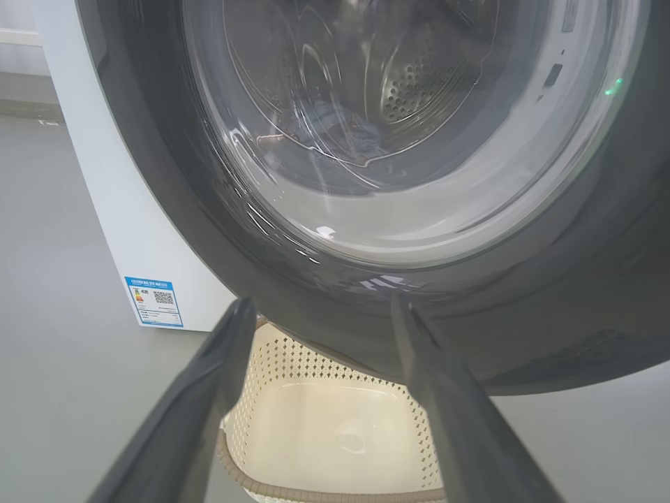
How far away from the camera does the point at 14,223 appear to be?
2.280 feet

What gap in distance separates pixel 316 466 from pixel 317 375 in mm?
120

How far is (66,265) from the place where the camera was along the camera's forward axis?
2.116 ft

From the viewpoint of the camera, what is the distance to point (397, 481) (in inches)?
17.36

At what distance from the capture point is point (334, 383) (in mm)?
534

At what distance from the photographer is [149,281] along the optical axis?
0.473 m

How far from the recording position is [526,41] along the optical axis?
0.983 feet

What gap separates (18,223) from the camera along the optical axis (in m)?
0.697

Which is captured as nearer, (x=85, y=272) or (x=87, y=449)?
(x=87, y=449)

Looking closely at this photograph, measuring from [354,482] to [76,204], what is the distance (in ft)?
2.611

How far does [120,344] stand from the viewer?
1.767ft

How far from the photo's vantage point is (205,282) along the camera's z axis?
18.66 inches

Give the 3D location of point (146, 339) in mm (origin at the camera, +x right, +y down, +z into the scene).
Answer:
(-304, 142, 553)

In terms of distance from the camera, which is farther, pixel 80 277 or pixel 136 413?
pixel 80 277

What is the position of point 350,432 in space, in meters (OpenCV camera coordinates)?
(0.023, 0.257, 0.489)

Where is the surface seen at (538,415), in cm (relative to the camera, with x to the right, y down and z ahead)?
(31.8, 25.5, 52.8)

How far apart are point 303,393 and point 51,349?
0.391m

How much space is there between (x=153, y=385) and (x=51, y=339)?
0.630 feet

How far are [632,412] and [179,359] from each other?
73.8 centimetres

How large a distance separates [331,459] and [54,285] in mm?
563
